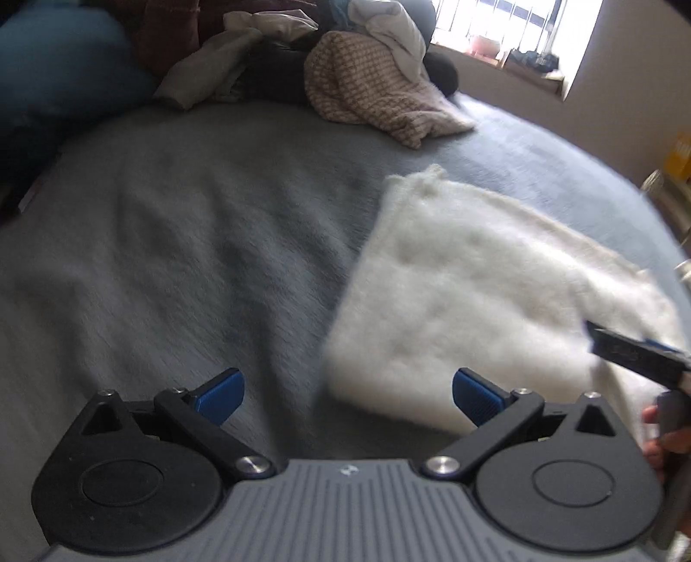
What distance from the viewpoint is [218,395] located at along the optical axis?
0.114 meters

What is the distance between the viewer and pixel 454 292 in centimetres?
21.9

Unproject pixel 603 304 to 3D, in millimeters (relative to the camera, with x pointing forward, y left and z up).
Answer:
(247, -257, -9)

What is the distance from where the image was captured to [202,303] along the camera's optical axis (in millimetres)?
203

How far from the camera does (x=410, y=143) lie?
16.60 inches

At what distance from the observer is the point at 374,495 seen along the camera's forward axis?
53 millimetres

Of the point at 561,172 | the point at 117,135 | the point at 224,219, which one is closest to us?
the point at 224,219

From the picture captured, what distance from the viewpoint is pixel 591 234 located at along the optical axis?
0.392 meters

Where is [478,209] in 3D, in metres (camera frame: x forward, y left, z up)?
(0.304, -0.134, 0.088)

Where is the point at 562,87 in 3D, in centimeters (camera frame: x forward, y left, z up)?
(124.2, -123.1, 119.4)

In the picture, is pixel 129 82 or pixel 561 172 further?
pixel 561 172

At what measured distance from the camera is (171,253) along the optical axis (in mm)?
225

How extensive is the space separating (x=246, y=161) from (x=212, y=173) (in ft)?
0.147

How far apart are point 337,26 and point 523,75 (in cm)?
154.5

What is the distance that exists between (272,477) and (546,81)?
6.831ft

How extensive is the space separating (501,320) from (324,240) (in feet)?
0.493

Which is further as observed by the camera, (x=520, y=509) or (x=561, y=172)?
(x=561, y=172)

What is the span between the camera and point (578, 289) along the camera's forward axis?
9.81 inches

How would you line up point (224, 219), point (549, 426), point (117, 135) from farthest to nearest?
point (117, 135), point (224, 219), point (549, 426)

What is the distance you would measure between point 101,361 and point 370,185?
0.977 ft

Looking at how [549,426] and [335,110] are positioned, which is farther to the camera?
[335,110]

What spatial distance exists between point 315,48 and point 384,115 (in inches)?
6.17

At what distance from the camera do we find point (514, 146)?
0.578 metres
